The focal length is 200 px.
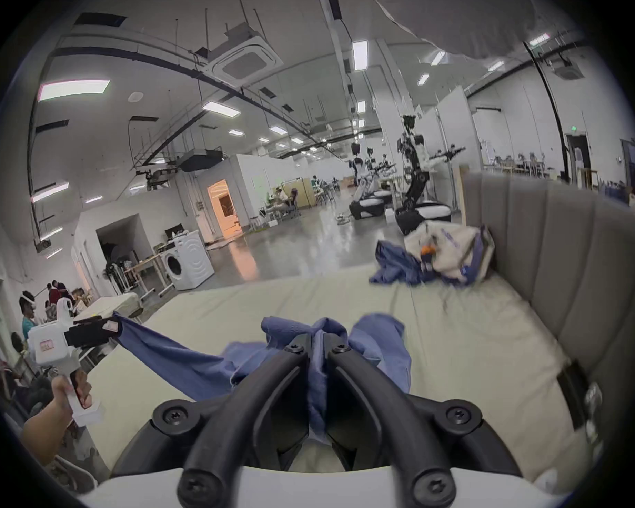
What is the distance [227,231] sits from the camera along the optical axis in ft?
23.57

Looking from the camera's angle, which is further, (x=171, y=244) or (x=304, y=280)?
(x=171, y=244)

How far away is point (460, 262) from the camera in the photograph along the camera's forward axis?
55.8 centimetres

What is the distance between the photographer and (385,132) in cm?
479.5

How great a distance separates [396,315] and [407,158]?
2.22 meters

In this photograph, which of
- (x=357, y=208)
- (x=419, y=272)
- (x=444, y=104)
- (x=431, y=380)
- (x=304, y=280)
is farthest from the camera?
(x=357, y=208)

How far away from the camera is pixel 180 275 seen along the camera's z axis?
268.5 centimetres

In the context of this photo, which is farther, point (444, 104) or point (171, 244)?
point (171, 244)

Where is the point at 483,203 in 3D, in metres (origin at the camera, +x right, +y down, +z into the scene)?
(0.593, -0.182, 0.522)

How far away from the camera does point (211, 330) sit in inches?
27.97

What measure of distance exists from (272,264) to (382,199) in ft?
8.55

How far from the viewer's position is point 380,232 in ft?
9.39

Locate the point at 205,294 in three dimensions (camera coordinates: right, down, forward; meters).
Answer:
(-0.722, 0.262, 1.121)

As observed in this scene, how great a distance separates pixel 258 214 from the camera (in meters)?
6.89

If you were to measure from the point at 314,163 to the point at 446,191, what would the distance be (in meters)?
5.38

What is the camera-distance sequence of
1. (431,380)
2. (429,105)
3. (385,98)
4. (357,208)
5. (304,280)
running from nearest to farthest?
(431,380) < (304,280) < (357,208) < (385,98) < (429,105)

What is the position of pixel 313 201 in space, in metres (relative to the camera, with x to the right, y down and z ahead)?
(-0.144, -1.946, 7.069)

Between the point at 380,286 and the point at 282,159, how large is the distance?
7683 mm

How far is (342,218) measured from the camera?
4.27 metres

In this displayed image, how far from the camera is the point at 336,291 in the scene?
77.2 cm

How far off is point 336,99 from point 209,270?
7.41 meters

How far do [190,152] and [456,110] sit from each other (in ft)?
24.06

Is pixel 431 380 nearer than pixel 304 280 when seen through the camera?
Yes
